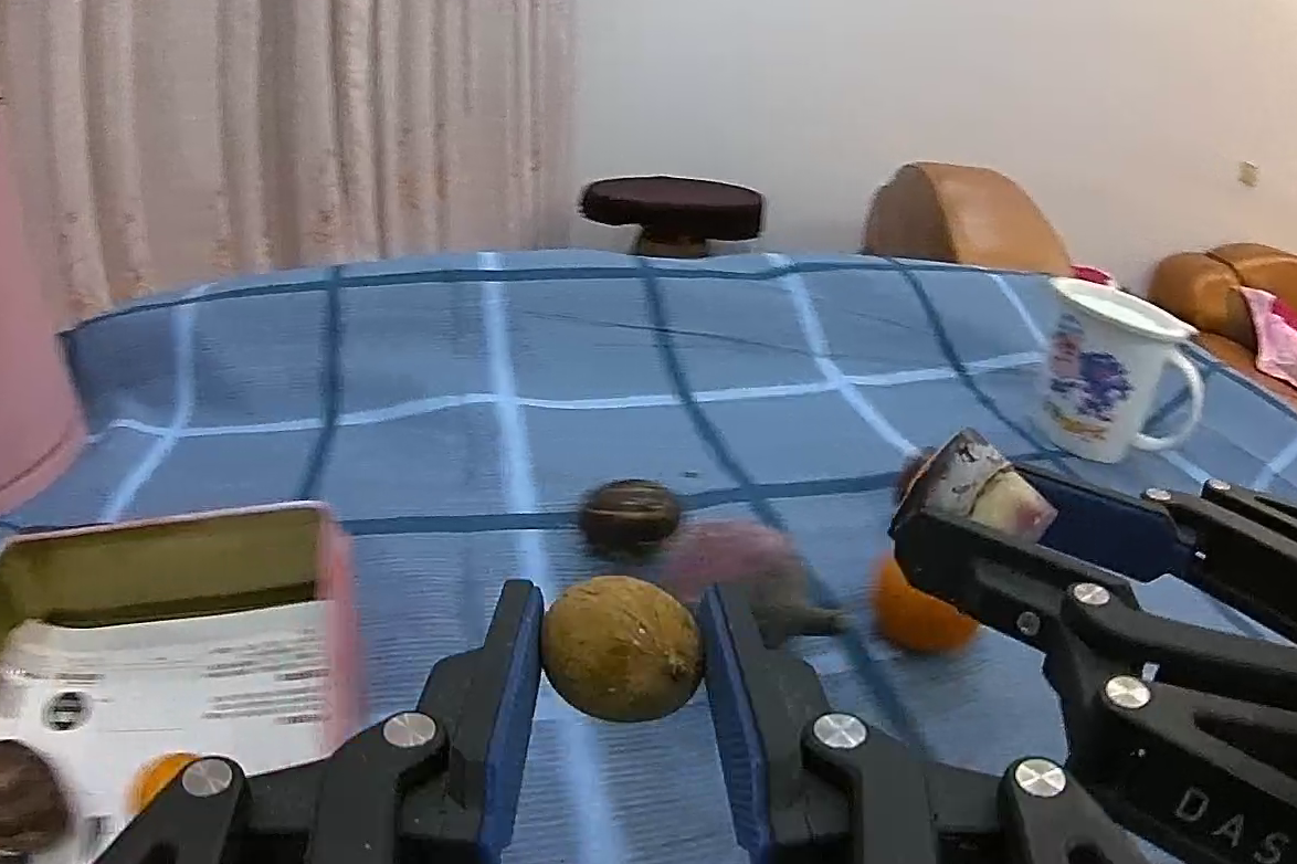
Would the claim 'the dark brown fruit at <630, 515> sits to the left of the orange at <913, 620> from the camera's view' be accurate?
Yes.
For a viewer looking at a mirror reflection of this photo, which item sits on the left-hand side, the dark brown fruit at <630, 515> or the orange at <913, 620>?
The orange.
